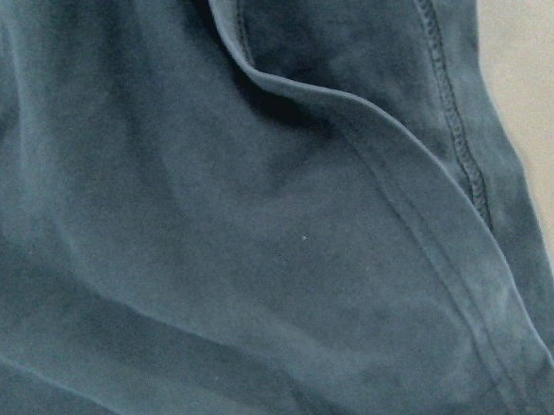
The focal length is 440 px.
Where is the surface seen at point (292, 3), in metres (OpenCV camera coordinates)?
(0.005, -0.071, 0.149)

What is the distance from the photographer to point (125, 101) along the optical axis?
0.524ft

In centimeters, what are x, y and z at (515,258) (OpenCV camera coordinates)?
(8.6, 1.8, 15.7)

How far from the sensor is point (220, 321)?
0.16 meters

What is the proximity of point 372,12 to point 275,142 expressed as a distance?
5.4 centimetres

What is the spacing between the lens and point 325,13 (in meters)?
0.15

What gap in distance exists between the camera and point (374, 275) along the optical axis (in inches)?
6.02

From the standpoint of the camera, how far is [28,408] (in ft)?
0.58

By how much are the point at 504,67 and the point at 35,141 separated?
172 mm

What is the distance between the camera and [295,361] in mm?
159

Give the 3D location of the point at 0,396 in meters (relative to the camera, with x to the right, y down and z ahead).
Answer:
(-0.115, 0.079, 0.180)

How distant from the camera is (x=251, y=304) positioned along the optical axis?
159mm

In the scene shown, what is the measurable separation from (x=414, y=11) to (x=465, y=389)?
131 mm

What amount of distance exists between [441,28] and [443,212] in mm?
62

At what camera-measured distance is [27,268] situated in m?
0.17

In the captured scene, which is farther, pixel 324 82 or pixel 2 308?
pixel 2 308

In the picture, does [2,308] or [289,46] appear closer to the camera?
[289,46]

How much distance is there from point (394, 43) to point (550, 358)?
124 mm

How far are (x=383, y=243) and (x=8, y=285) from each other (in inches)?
5.76

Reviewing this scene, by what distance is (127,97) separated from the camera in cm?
15.9
